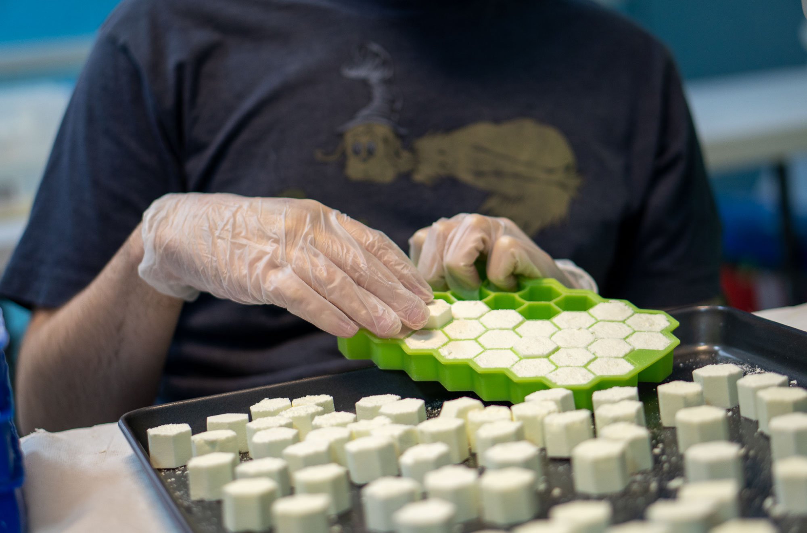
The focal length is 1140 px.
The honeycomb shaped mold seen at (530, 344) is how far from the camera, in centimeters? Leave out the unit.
66
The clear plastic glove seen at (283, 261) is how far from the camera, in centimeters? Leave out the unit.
69
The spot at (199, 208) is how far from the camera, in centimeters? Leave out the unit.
73
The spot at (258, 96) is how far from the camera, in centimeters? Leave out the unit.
86
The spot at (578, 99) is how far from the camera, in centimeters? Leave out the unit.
93
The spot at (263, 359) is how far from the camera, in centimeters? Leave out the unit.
83
